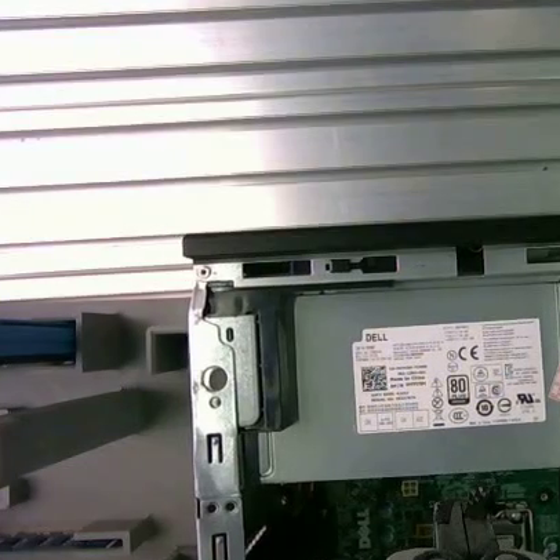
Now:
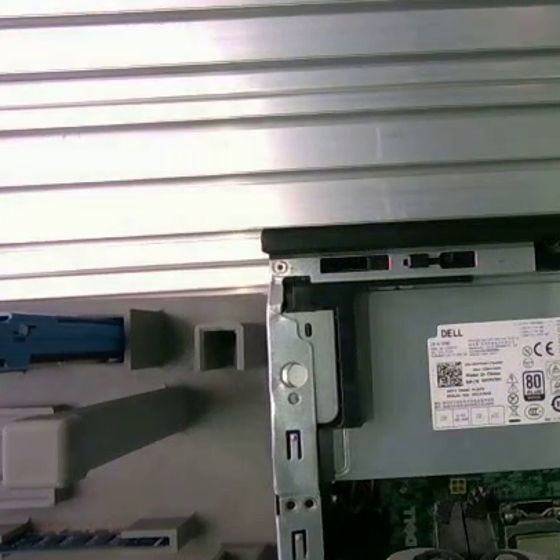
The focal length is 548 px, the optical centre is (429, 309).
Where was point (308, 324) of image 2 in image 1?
[229, 329]
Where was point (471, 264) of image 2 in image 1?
[392, 269]
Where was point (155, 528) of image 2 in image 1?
[108, 530]
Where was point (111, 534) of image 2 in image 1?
[65, 536]
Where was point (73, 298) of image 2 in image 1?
[30, 301]
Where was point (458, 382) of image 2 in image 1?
[383, 386]
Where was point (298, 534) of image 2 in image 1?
[219, 537]
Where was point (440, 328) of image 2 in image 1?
[365, 333]
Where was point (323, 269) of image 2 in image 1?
[245, 274]
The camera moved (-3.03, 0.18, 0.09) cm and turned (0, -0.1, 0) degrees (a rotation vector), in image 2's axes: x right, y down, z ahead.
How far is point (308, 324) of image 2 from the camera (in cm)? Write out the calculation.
Match in image 1: (229, 329)
Lens distortion: small
Corrected for the turn = (229, 329) rotated by (0, 0.1, 0) degrees = (230, 329)
Shift in x = 230 − 308 = -78 px
Pixels from centre = 230 − 429 = -199 px
Depth = (focal length × move right − pixels from centre × move ahead) ÷ shift = (548 × (-3.03) − (-199) × 0.09) ÷ (-78) = (-1660.44 − (-17.91)) ÷ (-78) = -1642.53 ÷ (-78) = 21.1 cm
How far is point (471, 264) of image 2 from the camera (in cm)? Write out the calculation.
Match in image 1: (392, 269)
Lens distortion: small
Corrected for the turn = (392, 269) rotated by (0, 0.1, 0) degrees = (393, 269)
Shift in x = 393 − 471 = -78 px
Pixels from centre = 393 − 429 = -36 px
Depth = (focal length × move right − pixels from centre × move ahead) ÷ shift = (548 × (-3.03) − (-36) × 0.09) ÷ (-78) = (-1660.44 − (-3.24)) ÷ (-78) = -1657.2 ÷ (-78) = 21.2 cm
